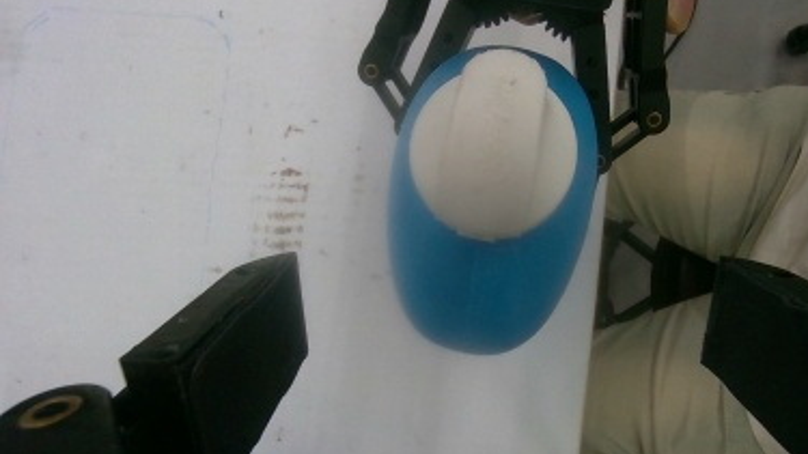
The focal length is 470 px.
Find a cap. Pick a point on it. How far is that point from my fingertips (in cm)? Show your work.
Where the fingertips would meet: at (498, 271), depth ≈ 11.2 cm
Cap: at (492, 147), depth ≈ 8.9 cm
Forward = object depth − fingertip depth = 8.9 − 11.2 = -2.3 cm
Right of the fingertips ≈ -0.3 cm
Down from the fingertips ≈ -2.5 cm
Distance = √(forward² + right² + down²) = √((-2.3)² + (-0.3)² + (-2.5)²) = 3.4 cm
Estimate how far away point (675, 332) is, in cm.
48.3
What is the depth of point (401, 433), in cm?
34.7
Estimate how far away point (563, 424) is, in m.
0.339
